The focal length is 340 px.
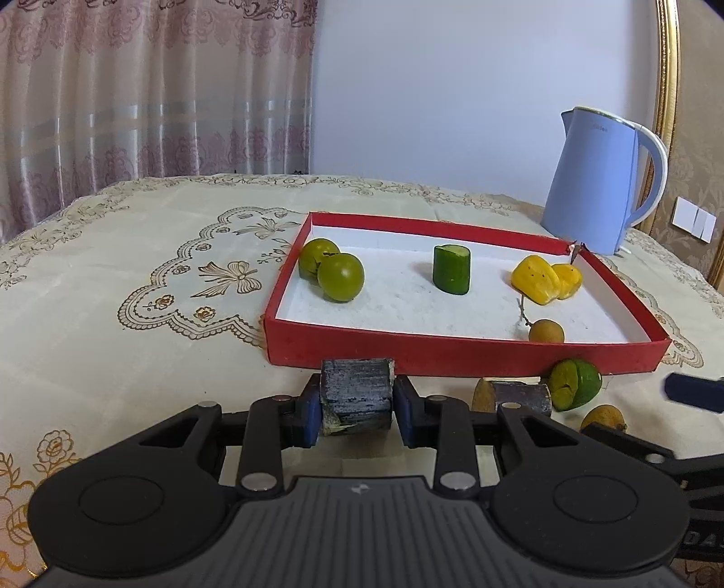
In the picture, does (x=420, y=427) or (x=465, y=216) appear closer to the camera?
(x=420, y=427)

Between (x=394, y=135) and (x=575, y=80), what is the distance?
2.298 feet

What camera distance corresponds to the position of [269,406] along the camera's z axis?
0.093 metres

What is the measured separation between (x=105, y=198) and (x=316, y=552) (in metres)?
0.684

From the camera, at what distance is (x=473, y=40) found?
85.4cm

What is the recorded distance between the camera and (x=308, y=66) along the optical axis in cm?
108.7

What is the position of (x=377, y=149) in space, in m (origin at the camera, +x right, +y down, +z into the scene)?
(0.069, -0.579, 1.195)

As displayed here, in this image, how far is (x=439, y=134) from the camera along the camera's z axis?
1.095 metres

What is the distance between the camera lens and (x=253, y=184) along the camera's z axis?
548 mm

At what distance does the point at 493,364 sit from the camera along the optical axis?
0.189 metres

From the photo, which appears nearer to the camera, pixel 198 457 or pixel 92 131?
pixel 198 457

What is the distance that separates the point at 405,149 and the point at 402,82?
0.862 ft

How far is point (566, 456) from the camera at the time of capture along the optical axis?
0.060m

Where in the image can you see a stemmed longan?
(546, 331)

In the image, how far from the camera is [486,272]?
319 millimetres

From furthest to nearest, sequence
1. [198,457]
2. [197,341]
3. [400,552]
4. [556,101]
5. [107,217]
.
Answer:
[556,101] → [107,217] → [197,341] → [198,457] → [400,552]

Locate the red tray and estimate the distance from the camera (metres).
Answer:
(452,355), 0.185 metres

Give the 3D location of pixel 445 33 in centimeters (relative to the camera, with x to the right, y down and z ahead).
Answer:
(29.8, -93.4, 87.6)

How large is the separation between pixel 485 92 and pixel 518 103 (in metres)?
0.123
